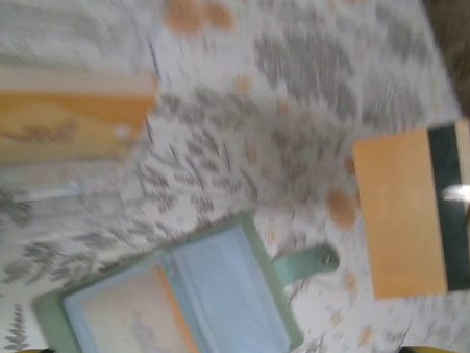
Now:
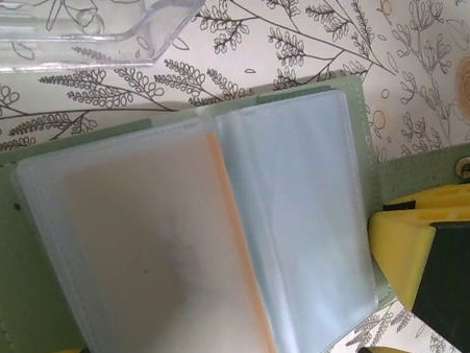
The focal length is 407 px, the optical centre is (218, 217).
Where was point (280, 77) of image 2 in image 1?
[199, 222]
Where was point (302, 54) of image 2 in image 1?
[212, 206]
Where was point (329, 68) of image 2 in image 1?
[230, 211]
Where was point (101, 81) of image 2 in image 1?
[101, 236]
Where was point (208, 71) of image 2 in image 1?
[157, 224]
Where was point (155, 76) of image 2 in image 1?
[128, 230]
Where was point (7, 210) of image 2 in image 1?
[58, 302]
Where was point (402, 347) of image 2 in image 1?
out of view
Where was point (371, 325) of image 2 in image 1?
out of view
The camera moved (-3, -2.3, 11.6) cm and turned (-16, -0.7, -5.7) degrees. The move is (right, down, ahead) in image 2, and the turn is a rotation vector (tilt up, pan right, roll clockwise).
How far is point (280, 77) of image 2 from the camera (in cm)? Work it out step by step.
Match in image 1: (199, 222)
Lens distortion: small
With the camera's turn undone = (199, 222) rotated by (16, 0.7, 5.7) degrees = (209, 104)
Disparity in x = 209 - 280 = -71 px
Pixels from centre = 209 - 218 = -9 px
Depth = (focal length · move right - pixels from centre · move ahead) / disparity = (407 · (-3) - (-9) · 11.6) / (-71) = (-1221 - (-104.4)) / (-71) = -1116.6 / (-71) = 15.7 cm
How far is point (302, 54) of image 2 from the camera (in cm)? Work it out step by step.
Match in image 1: (212, 206)
Lens distortion: small
With the camera's turn undone = (212, 206) rotated by (16, 0.7, 5.7) degrees = (224, 88)
Disparity in x = 224 - 302 = -78 px
Pixels from centre = 224 - 218 = 6 px
Depth = (focal length · move right - pixels from centre · move ahead) / disparity = (407 · (-3) - 6 · 11.6) / (-78) = (-1221 - 69.6) / (-78) = -1290.6 / (-78) = 16.5 cm
